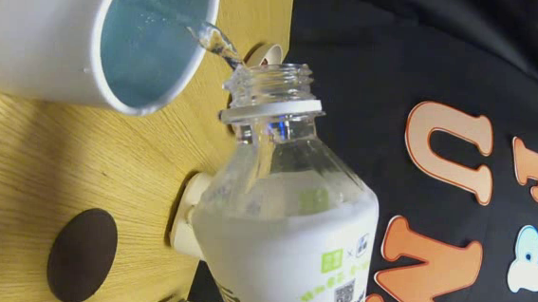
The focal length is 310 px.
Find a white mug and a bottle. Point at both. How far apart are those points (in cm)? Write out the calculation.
White mug: pixel (97, 66), depth ≈ 5.0 cm
Bottle: pixel (287, 208), depth ≈ 7.6 cm
Offset in the image plane ≈ 5.3 cm
Depth offset = 7.6 − 5.0 = 2.6 cm
Straight-line distance = √(offset in the image plane² + depth offset²) = √(5.3² + 2.6²) = 5.9 cm
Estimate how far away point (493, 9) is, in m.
0.651
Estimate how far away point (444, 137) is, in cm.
72.4
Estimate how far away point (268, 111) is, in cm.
8.0
